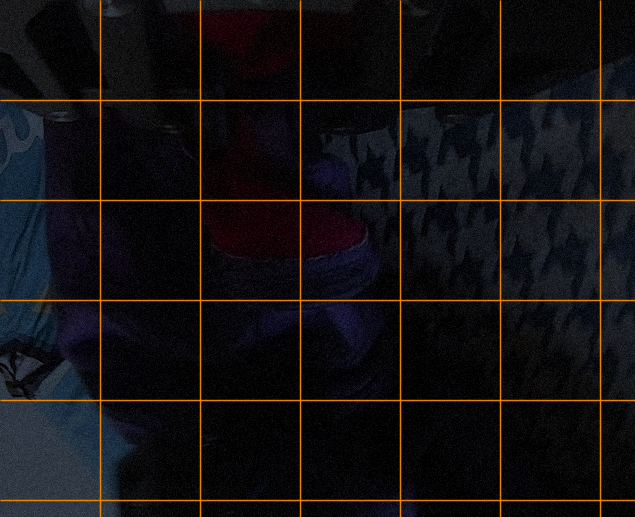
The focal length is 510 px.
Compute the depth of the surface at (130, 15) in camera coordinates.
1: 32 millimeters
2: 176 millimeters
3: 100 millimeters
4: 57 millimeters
4
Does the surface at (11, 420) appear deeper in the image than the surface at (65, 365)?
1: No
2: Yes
2
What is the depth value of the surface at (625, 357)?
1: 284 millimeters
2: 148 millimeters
2
